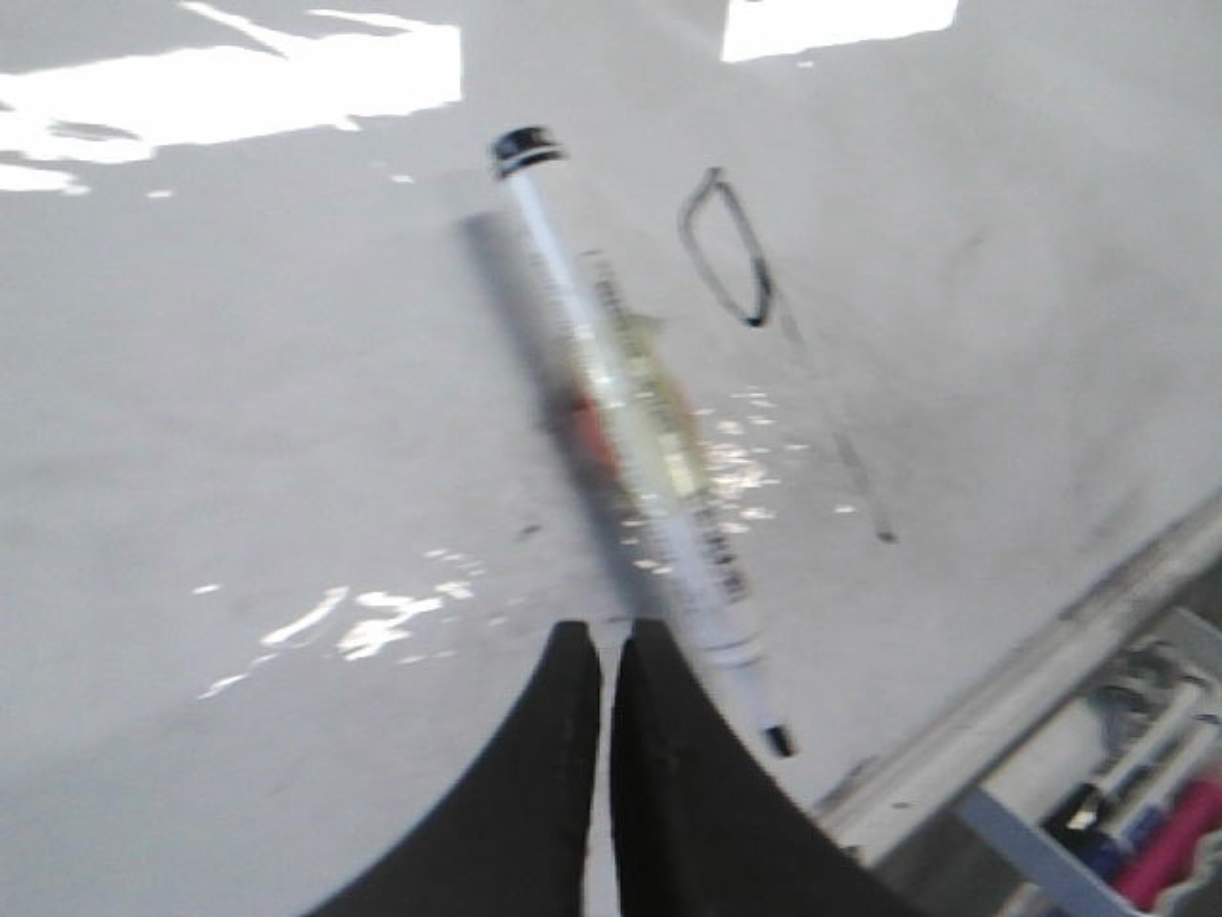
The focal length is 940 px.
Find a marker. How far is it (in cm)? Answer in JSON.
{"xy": [631, 392], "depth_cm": 19.0}
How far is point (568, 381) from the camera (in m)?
0.211
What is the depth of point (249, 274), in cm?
17.9
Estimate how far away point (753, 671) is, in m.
0.195
